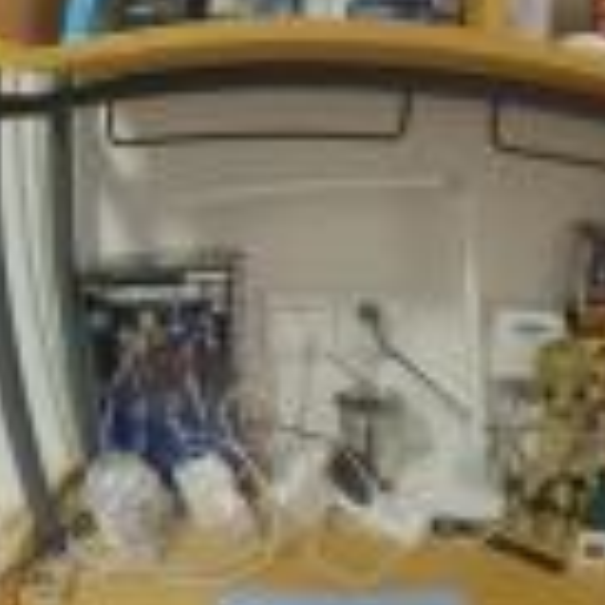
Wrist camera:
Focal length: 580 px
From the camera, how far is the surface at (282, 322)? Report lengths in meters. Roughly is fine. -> around 0.76 m
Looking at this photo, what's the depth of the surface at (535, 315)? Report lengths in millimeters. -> around 689 mm
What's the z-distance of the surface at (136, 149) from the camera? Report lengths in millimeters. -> around 710 mm
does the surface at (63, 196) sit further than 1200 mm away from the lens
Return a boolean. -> false
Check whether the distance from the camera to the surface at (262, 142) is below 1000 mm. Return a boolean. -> true
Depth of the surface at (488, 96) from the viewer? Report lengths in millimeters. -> around 543 mm
